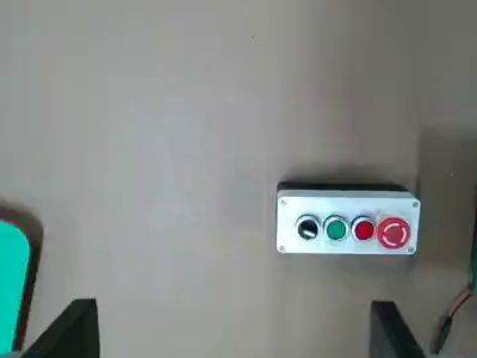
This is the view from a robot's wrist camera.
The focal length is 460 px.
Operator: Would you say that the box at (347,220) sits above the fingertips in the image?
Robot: yes
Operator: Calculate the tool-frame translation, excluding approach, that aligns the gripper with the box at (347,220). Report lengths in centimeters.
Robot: right 10.4 cm, down 7.3 cm
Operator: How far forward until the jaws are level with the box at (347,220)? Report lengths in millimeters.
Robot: 393 mm
